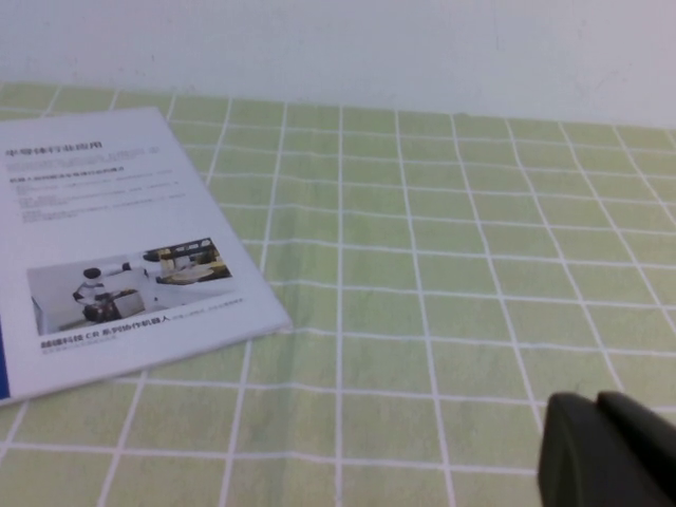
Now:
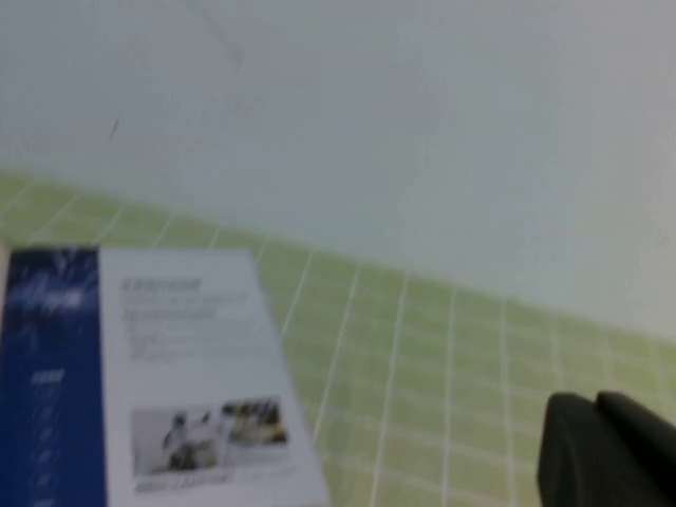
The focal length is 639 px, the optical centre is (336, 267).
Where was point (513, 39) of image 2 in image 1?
out of view
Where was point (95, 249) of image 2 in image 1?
out of view
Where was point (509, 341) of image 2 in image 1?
[467, 151]
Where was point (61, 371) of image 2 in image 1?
out of view
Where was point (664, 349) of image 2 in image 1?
[634, 134]
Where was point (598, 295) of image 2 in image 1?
[554, 88]
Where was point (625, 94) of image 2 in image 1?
out of view
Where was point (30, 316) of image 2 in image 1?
out of view
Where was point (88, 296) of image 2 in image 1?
out of view
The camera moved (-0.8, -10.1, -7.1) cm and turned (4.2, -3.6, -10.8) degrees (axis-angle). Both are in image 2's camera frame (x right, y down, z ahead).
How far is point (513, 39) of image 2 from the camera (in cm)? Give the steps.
Same point in image 1: out of view, so can't triangulate
Estimated depth: about 51.2 cm
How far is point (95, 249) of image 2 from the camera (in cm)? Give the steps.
Same point in image 1: out of view, so can't triangulate
Estimated depth: about 58.4 cm
